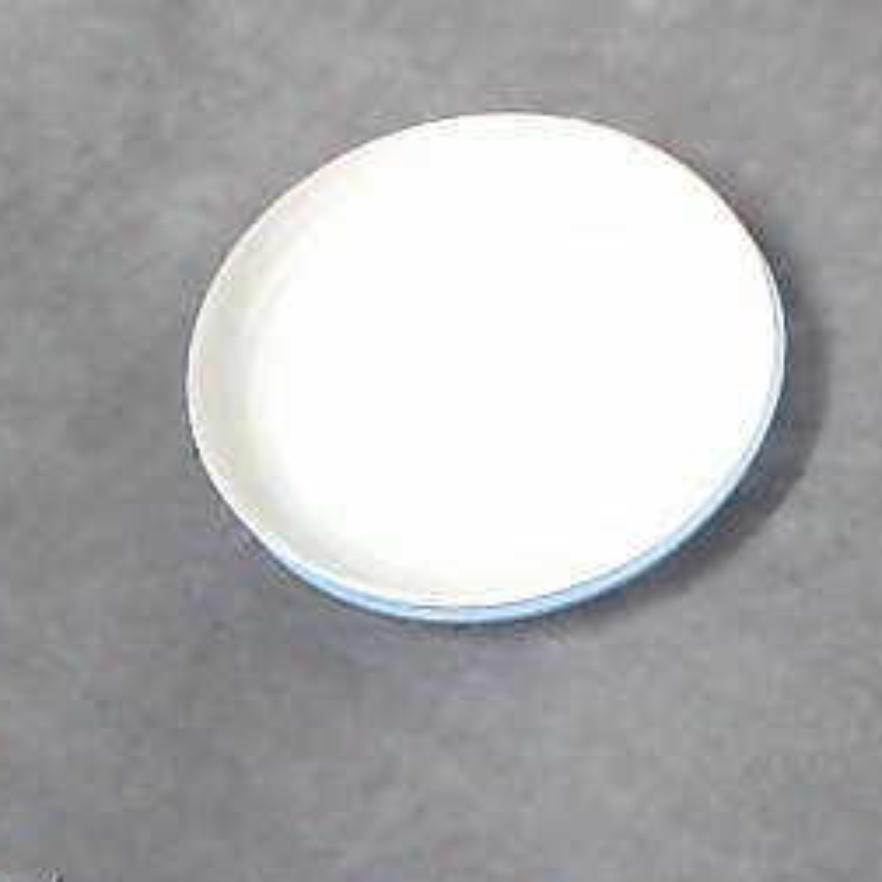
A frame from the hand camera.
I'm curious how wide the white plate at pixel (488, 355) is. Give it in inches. 7.9
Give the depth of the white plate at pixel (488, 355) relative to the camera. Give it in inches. 22.1
